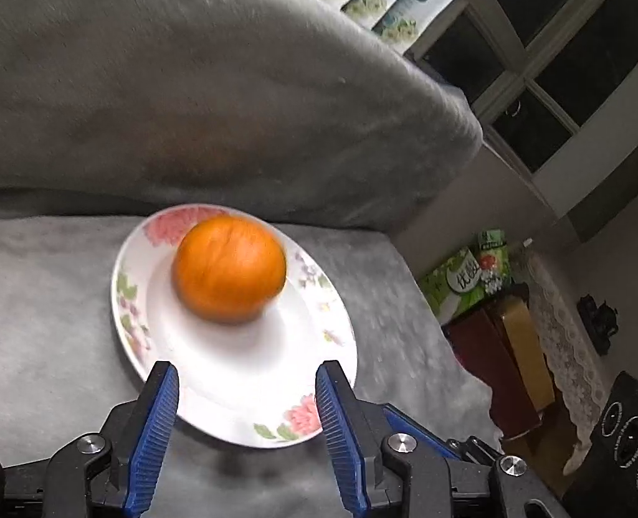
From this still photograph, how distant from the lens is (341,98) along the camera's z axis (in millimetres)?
272

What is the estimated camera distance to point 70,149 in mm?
178

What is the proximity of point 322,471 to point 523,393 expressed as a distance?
692 mm

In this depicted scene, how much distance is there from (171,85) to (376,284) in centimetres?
30.1

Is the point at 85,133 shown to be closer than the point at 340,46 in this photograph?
Yes

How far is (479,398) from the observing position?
393mm

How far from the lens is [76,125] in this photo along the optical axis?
16.7 cm

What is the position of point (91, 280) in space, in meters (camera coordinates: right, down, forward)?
(-0.140, 0.013, 0.208)

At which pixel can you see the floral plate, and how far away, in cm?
(306, 357), 27.5 cm

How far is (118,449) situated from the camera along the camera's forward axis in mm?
68

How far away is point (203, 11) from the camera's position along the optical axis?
0.160 m

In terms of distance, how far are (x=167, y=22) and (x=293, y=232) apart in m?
0.249

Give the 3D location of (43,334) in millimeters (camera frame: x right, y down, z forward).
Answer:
(-150, 41, 168)

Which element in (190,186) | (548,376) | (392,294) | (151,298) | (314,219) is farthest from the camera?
(548,376)

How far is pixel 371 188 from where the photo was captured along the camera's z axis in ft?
1.320

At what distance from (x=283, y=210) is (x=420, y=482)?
12.18 inches

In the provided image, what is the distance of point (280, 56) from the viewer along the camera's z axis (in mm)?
212

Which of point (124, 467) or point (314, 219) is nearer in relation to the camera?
point (124, 467)
